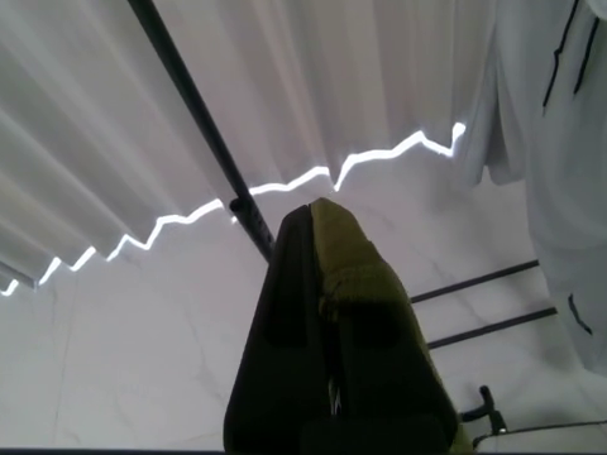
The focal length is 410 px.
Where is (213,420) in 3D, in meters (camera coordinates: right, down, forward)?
(-0.266, 0.565, 1.181)

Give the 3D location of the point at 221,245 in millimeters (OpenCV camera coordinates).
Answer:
(-306, 68, 1512)

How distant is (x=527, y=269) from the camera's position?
1224 mm

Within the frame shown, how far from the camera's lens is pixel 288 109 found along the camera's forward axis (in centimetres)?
133.7

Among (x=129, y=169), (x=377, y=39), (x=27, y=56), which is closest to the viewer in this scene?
(x=27, y=56)

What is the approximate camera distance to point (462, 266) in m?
1.27

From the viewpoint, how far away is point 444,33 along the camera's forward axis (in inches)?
47.58

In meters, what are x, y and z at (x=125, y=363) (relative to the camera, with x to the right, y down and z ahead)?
(-0.602, 0.460, 1.345)

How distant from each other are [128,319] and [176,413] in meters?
0.40

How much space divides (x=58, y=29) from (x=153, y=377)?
1033 mm

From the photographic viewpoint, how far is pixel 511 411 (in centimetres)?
104.6

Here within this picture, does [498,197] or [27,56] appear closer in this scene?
[27,56]

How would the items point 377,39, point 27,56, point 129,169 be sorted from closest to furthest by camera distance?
point 27,56 < point 377,39 < point 129,169

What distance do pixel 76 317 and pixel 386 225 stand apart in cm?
118.4

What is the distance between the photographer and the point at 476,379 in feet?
3.61

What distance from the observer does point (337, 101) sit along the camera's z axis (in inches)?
53.18

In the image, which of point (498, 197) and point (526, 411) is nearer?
point (526, 411)

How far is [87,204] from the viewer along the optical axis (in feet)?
4.68

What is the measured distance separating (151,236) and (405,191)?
98.3 cm

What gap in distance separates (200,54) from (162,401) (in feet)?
3.41

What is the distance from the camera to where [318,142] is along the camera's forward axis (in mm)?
1445

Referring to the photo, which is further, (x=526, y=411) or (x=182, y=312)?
(x=182, y=312)

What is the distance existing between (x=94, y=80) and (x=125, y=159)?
0.32 metres
